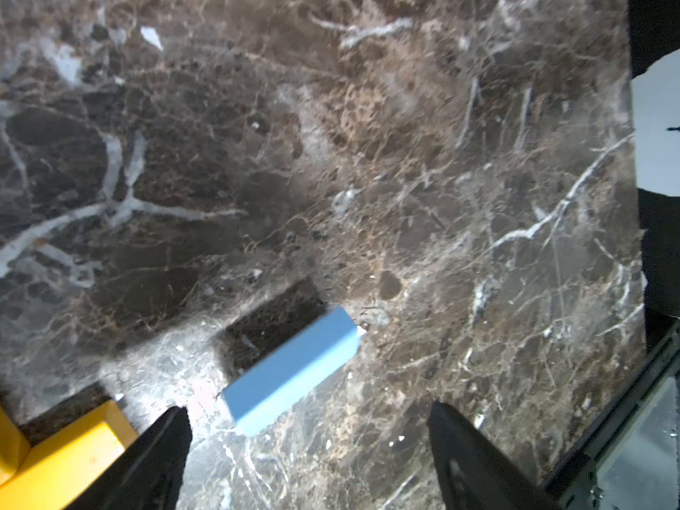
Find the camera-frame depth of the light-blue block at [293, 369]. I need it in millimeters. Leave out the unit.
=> 116
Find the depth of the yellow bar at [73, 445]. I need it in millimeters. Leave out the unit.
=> 90
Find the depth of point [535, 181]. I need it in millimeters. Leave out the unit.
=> 228
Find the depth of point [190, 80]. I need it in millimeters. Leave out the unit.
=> 107
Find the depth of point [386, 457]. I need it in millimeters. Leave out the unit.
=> 187
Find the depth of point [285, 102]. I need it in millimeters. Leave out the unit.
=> 128
